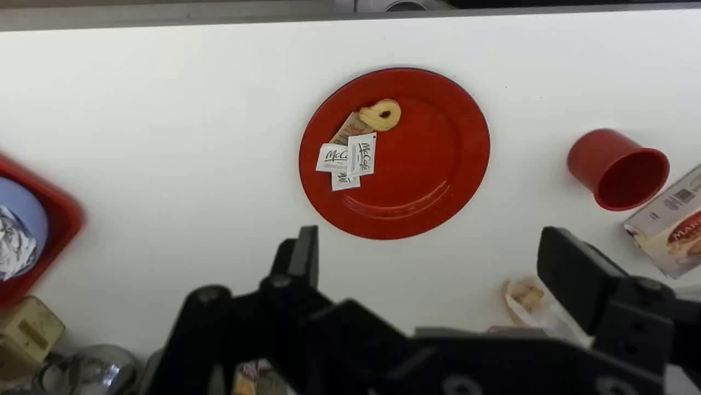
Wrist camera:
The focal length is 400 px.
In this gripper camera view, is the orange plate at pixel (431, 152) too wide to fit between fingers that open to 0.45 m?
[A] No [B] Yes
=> [A]
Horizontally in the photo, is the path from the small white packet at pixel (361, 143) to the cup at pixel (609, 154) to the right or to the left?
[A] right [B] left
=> [A]
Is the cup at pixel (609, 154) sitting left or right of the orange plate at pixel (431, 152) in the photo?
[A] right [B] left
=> [A]
